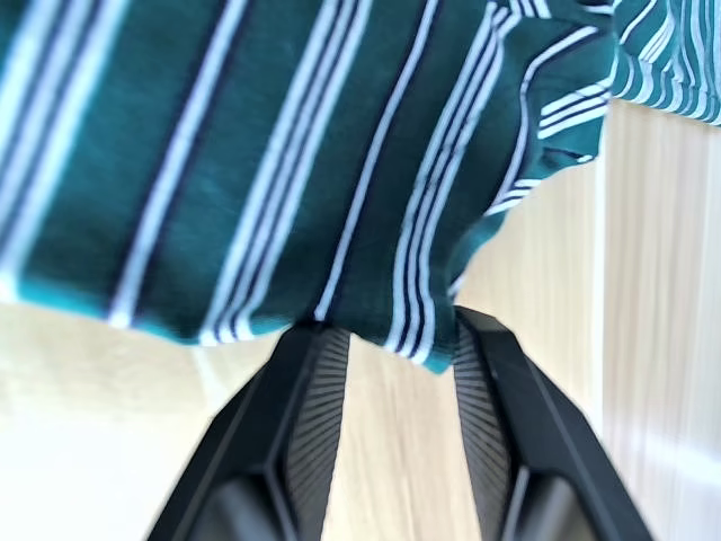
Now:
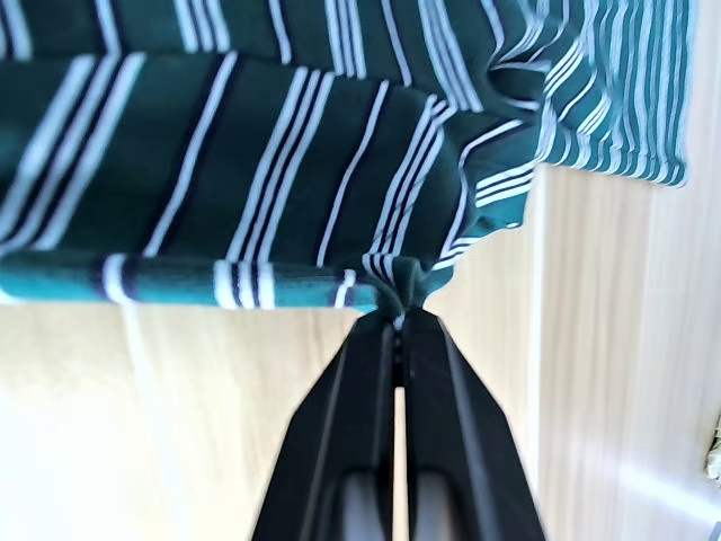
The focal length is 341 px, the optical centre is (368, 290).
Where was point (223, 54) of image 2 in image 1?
out of view
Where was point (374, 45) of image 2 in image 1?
out of view
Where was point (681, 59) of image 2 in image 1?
out of view
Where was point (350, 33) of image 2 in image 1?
out of view
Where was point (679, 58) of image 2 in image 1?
out of view
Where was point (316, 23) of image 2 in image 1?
out of view
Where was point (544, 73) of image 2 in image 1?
out of view
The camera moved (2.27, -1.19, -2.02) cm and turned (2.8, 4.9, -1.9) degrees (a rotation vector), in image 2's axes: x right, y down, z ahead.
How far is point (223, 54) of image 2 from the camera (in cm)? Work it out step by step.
Match in image 1: out of view, so can't triangulate
Estimated depth ≈ 10.1 cm
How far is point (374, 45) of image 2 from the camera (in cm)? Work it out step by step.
Match in image 1: out of view, so can't triangulate
Estimated depth ≈ 12.7 cm
